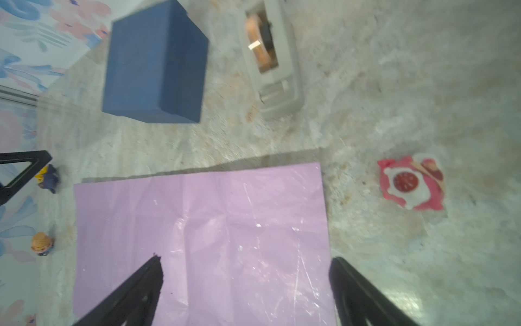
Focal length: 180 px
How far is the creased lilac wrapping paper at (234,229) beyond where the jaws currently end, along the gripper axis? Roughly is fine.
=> approx. 13 cm
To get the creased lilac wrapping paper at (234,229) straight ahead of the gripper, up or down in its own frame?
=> down
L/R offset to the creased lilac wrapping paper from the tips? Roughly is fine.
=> left: 2 cm
